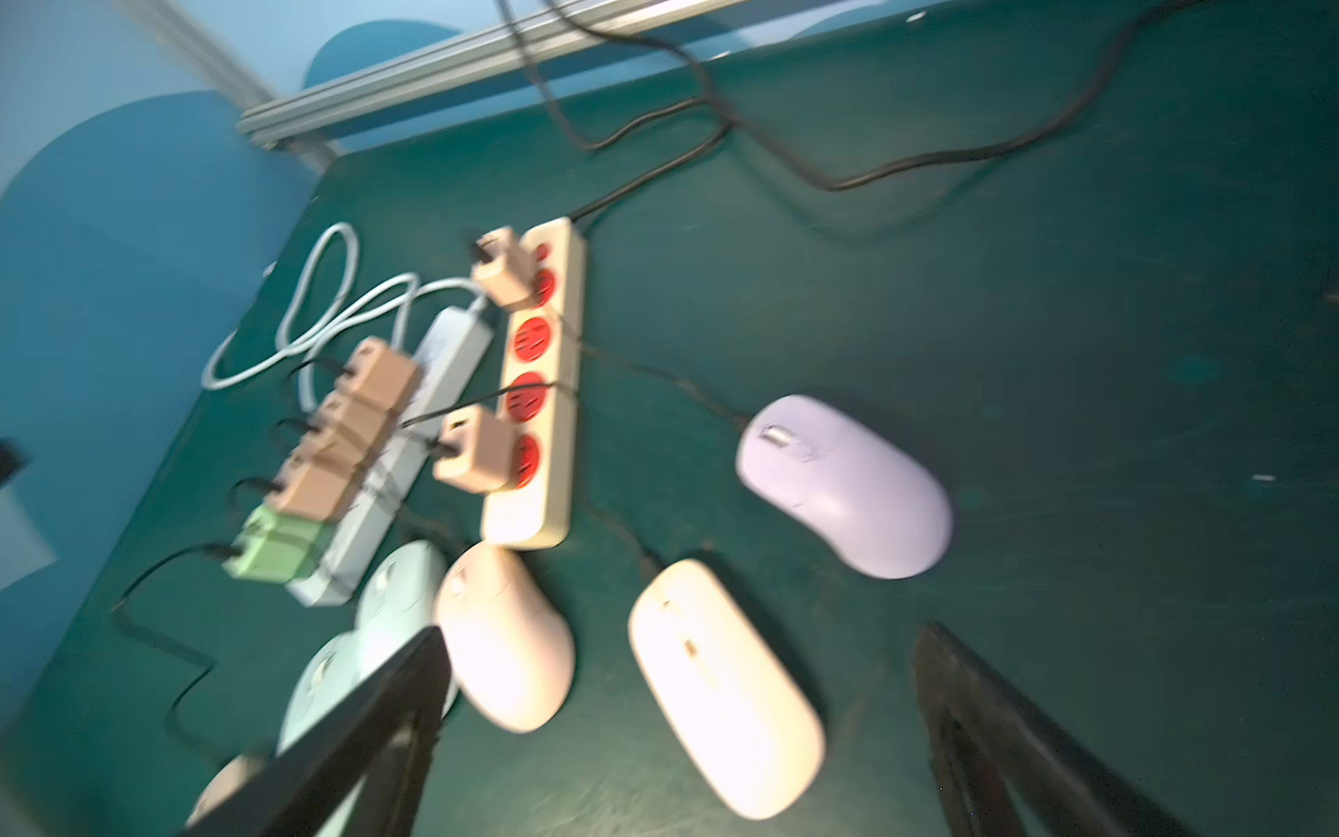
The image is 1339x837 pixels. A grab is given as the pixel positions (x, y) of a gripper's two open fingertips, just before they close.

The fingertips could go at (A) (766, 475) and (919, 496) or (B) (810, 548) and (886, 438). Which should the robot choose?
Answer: B

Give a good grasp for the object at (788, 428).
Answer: [[796, 548], [877, 424]]

